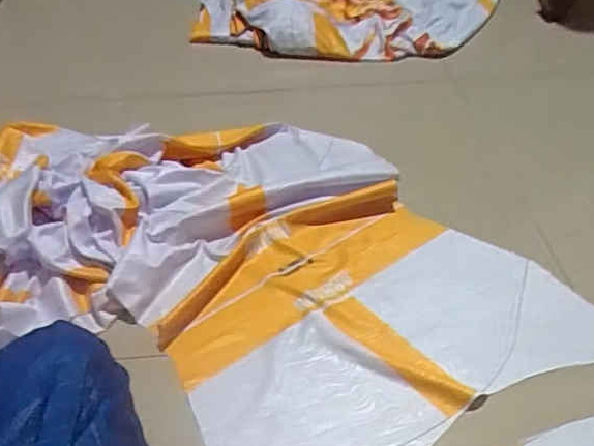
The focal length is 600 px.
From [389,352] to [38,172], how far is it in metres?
0.533

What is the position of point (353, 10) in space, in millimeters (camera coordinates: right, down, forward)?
(134, -499, 1461)

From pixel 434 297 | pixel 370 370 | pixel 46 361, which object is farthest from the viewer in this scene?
pixel 434 297

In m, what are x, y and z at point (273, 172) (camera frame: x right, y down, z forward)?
(-0.037, -0.079, 0.952)

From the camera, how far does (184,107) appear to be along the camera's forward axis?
1.186 m

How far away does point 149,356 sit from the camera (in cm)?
65.8

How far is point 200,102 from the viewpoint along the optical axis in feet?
3.839

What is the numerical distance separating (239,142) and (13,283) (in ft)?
1.329

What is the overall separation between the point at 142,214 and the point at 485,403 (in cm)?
47.8

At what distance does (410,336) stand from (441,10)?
97.7 centimetres

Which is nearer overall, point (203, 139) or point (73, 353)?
point (73, 353)

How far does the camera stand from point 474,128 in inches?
48.95

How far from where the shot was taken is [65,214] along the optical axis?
79.5 centimetres

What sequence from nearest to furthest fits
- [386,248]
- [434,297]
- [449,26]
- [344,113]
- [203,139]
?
[434,297], [386,248], [203,139], [344,113], [449,26]

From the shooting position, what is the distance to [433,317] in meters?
0.691

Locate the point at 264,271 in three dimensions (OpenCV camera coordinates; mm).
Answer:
(-41, 63, 755)

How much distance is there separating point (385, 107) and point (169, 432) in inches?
33.39

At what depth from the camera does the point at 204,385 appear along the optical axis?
62.7 cm

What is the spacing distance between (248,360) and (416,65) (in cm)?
82.3

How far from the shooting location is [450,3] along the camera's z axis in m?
1.454

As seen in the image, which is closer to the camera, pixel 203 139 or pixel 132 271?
pixel 132 271

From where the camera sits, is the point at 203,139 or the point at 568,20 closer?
the point at 203,139

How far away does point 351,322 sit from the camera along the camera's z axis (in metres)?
0.690
